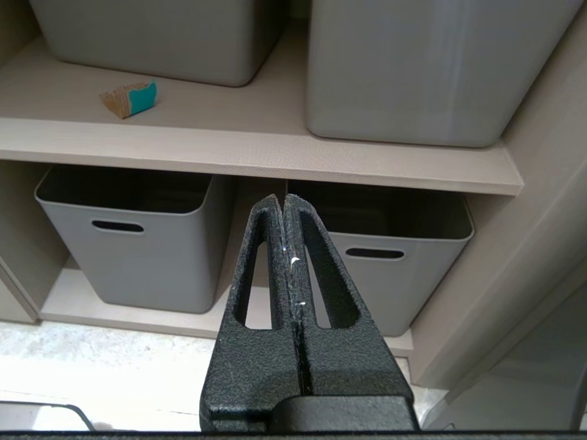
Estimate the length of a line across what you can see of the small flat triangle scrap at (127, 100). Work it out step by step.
True span ≈ 7.5 cm
Endpoints: (106, 108), (157, 91)
Apparent span = √((157 - 106)² + (108 - 91)²) = 54 px
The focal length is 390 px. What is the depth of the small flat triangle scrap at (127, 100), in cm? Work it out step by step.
Distance = focal length · true span / apparent span = 390 · 7.5 / 54 = 54.2 cm
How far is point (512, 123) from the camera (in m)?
0.46
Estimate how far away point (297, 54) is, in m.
0.64
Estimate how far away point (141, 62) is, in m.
0.57
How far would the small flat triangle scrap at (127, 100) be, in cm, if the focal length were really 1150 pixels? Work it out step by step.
Distance = focal length · true span / apparent span = 1150 · 7.5 / 54 = 159.7 cm
